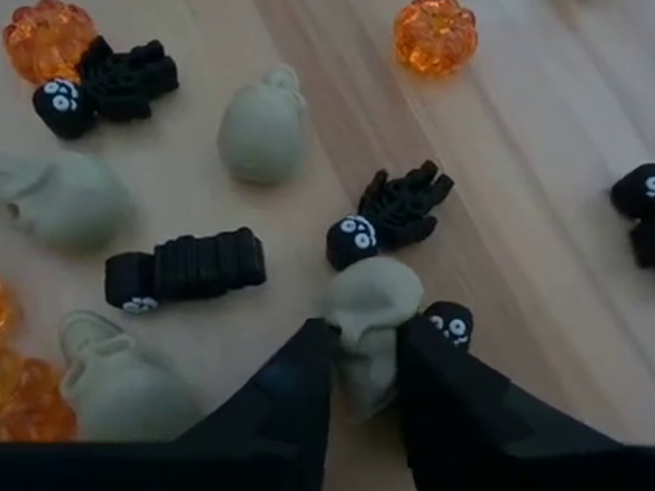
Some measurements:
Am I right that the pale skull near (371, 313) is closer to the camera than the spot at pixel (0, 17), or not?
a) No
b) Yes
b) Yes

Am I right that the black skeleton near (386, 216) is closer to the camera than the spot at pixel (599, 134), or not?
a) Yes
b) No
a) Yes

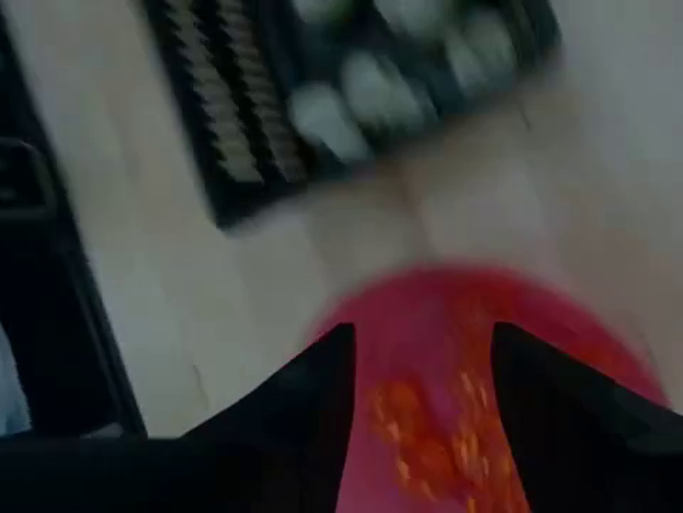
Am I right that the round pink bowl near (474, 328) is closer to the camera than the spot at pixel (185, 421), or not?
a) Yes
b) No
a) Yes

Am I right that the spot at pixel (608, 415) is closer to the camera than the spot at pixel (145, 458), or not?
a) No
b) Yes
a) No

